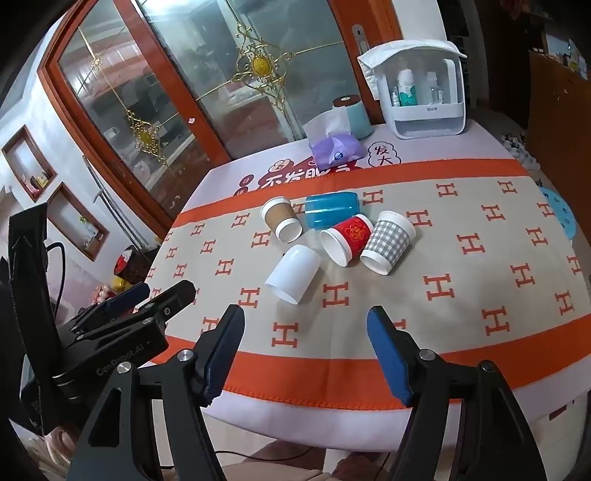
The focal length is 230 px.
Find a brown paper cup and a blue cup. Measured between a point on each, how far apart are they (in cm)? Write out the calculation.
Brown paper cup: pixel (277, 214), depth ~ 48.6 cm
Blue cup: pixel (325, 209), depth ~ 45.5 cm
Difference across the image ~ 10.0 cm
Depth difference = 48.6 - 45.5 = 3.1 cm
Distance = sqrt(difference across the image**2 + depth difference**2) = sqrt(10.0**2 + 3.1**2) = 10.5 cm
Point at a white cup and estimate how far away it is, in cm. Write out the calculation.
Location: (296, 269)
Opposite edges: (279, 262), (309, 283)
Apparent size = sqrt((309 - 279)**2 + (283 - 262)**2) = 37 px
Real size ~ 6.6 cm
Distance from the camera = focal length * real size / apparent size = 230 * 6.6 / 37 = 41.0 cm
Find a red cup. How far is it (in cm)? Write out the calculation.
Location: (343, 241)
Opposite edges: (341, 222), (357, 257)
Apparent size = sqrt((357 - 341)**2 + (257 - 222)**2) = 38 px
Real size ~ 6.8 cm
Distance from the camera = focal length * real size / apparent size = 230 * 6.8 / 38 = 41.2 cm
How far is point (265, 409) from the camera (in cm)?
30.9
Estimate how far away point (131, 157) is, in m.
1.019
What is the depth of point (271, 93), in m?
0.711
